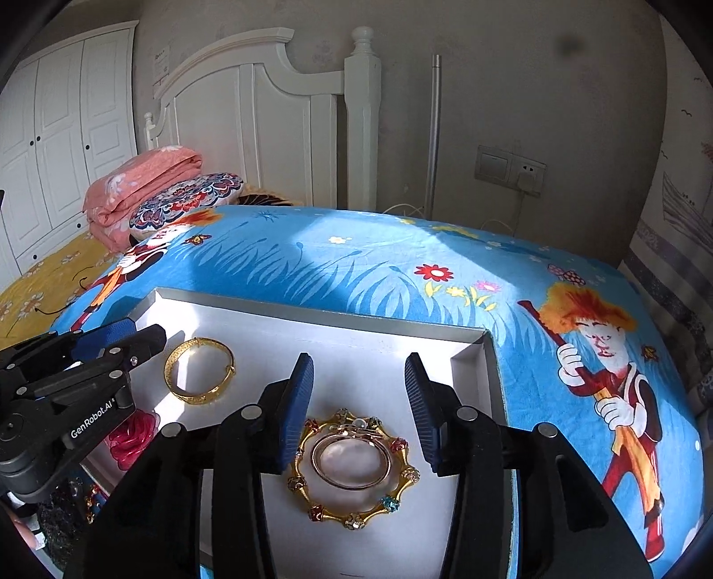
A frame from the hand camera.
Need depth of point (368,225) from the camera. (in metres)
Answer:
0.368
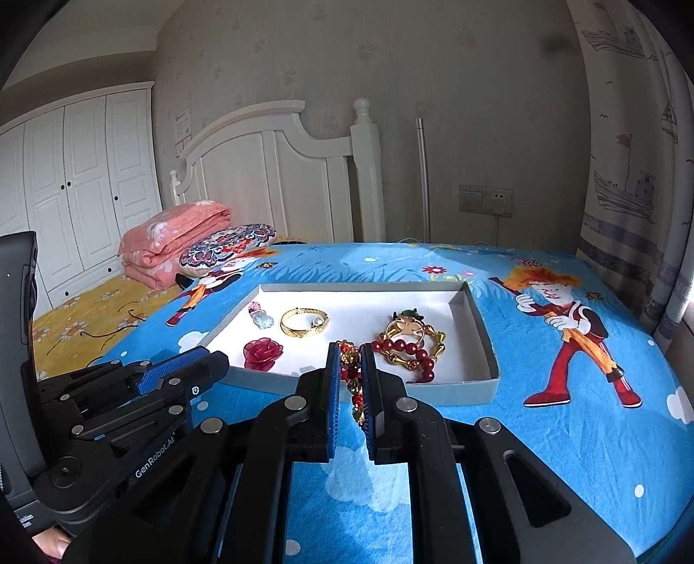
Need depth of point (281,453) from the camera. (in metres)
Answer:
0.054
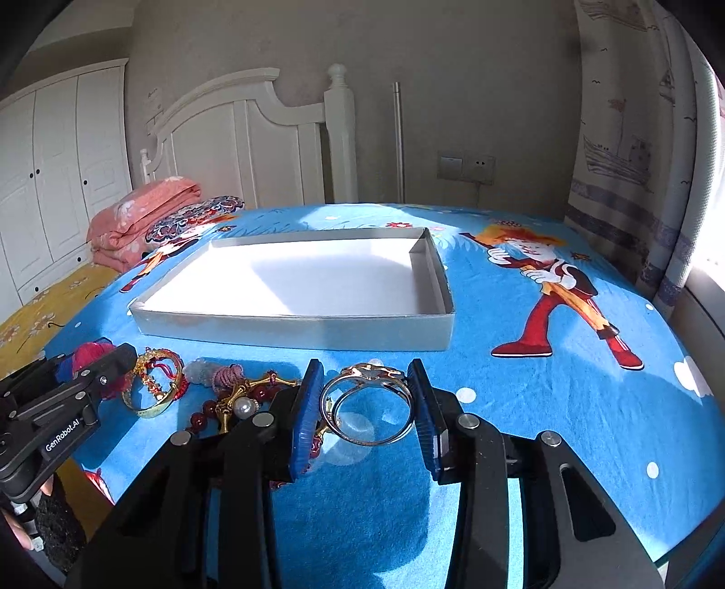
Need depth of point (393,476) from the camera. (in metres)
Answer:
0.117
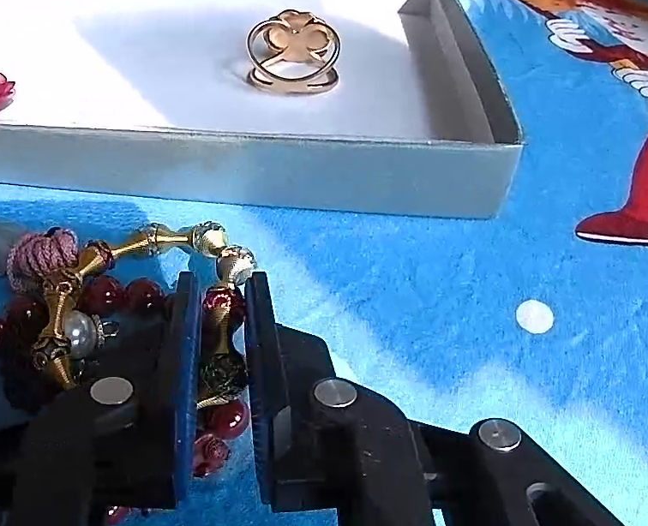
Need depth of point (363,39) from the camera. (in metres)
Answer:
0.255
